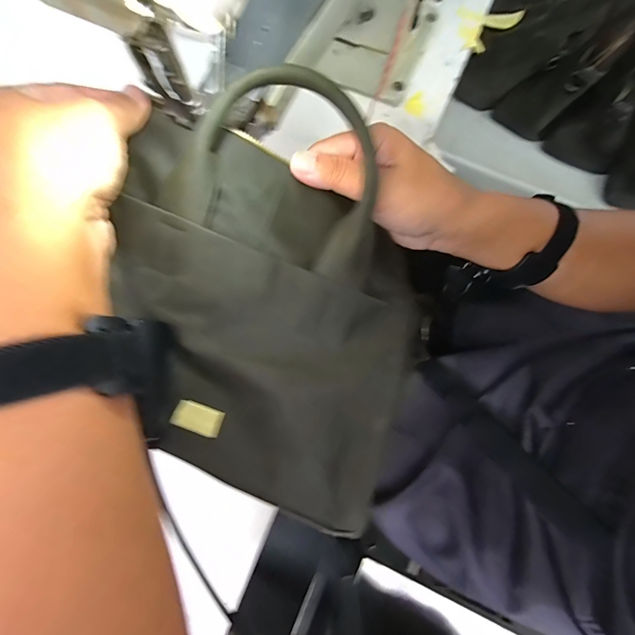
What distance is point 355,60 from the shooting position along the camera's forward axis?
14.69 inches

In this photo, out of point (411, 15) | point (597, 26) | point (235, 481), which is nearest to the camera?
point (235, 481)

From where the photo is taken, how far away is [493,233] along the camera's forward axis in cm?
25.0

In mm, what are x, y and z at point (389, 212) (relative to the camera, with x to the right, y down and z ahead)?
(49, -71, 223)

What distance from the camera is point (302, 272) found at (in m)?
0.21

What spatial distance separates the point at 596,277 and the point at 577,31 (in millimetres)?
465

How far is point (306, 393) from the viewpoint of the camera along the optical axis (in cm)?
19.8

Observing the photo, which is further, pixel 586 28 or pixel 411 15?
pixel 586 28

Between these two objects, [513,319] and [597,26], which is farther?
[597,26]

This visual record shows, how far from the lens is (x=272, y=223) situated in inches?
8.52

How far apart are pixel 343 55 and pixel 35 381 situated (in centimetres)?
42.9

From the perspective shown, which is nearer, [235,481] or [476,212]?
[235,481]

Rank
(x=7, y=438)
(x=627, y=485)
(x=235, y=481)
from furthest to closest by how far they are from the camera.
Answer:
(x=627, y=485), (x=235, y=481), (x=7, y=438)

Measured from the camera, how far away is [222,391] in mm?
210

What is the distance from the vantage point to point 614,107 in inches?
19.32

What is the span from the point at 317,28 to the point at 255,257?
19.1 cm

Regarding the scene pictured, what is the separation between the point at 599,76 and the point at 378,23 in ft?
1.23

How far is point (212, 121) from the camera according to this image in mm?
192

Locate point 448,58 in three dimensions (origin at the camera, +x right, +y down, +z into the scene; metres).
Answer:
(0.172, -0.339, 0.433)

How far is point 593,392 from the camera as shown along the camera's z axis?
362mm

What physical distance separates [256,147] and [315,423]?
18.2cm

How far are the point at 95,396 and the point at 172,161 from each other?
6.12 inches

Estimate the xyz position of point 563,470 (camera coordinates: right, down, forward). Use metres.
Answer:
(0.246, 0.153, 0.330)
